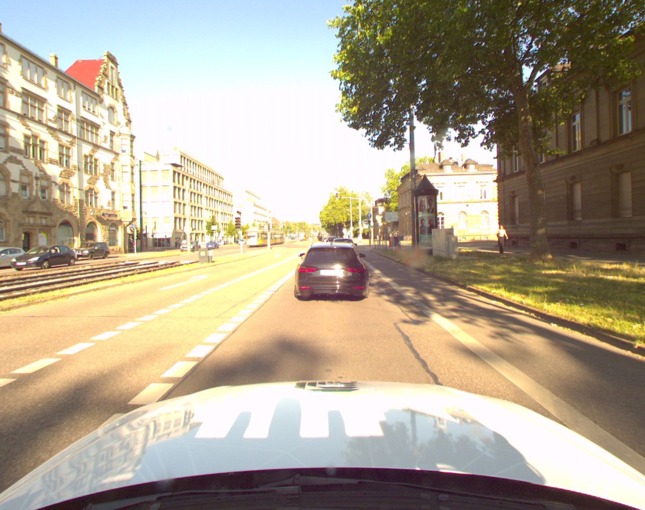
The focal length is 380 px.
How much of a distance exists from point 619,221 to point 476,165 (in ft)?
138

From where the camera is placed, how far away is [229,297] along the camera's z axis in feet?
32.5

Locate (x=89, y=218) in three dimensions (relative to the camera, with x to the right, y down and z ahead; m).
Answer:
(-25.75, -3.99, 41.65)

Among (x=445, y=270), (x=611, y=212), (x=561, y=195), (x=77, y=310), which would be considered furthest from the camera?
(x=561, y=195)

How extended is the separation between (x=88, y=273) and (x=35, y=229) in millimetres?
20123

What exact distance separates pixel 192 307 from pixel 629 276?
11.2 metres

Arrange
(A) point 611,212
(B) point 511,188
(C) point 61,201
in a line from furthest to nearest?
(C) point 61,201 → (B) point 511,188 → (A) point 611,212

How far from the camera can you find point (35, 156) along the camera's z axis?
3408 centimetres

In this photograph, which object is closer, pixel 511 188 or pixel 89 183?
pixel 511 188

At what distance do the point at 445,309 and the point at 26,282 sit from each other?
16.5m

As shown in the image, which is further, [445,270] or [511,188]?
[511,188]

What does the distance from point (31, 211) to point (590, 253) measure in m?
41.8

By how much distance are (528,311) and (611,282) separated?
129 inches

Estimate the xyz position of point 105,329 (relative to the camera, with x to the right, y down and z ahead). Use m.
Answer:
(-3.70, 1.25, 6.52)

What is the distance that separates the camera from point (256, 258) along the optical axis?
28.3m

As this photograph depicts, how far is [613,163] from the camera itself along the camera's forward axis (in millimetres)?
18281

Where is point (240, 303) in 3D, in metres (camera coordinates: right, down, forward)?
(-1.96, 1.13, 9.12)

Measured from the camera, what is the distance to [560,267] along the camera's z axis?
42.3 ft

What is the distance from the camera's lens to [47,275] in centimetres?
1989

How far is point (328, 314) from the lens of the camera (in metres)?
7.75

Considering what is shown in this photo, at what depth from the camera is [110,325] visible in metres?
6.79

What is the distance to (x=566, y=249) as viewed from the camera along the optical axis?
22292 millimetres

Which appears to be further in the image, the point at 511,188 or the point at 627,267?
the point at 511,188
